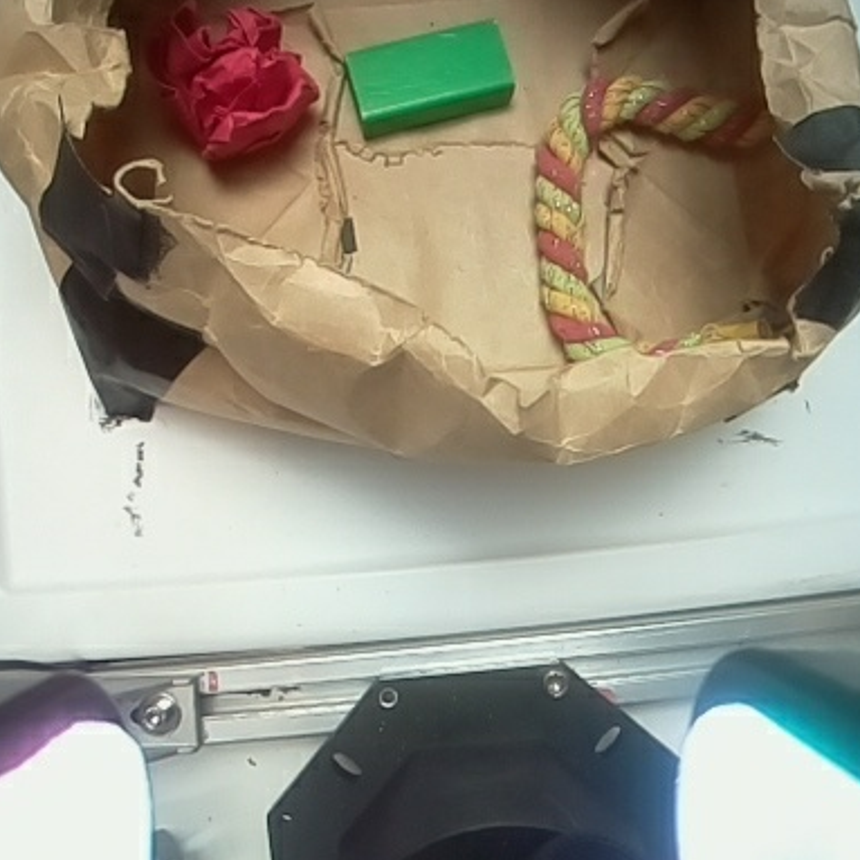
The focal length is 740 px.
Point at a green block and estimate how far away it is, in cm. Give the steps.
Position in the image: (427, 75)
Edge pixels: (354, 97), (509, 60)
Apparent size = sqrt((509 - 354)^2 + (97 - 60)^2) = 159 px
Actual size ≈ 6.2 cm
Distance from the camera = focal length * actual size / apparent size = 740 * 6.2 / 159 = 28.9 cm
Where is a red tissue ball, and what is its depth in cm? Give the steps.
Position in the image: (230, 75)
Edge pixels: (189, 0), (271, 147)
Apparent size = sqrt((271 - 189)^2 + (147 - 0)^2) = 168 px
Actual size ≈ 5.7 cm
Distance from the camera = focal length * actual size / apparent size = 740 * 5.7 / 168 = 25.1 cm
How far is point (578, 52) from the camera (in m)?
0.29
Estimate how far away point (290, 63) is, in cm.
26.5
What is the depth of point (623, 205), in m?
0.29
